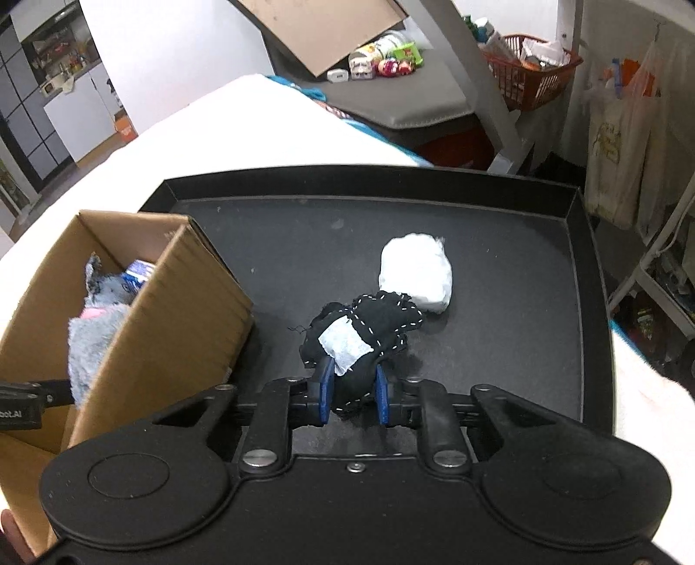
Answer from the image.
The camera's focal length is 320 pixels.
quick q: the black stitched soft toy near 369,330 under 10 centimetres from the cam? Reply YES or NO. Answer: NO
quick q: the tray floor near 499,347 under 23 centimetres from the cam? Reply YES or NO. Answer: YES
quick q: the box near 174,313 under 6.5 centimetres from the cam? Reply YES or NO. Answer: NO
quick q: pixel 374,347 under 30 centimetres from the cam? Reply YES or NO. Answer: YES
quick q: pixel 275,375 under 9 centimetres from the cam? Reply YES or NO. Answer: NO
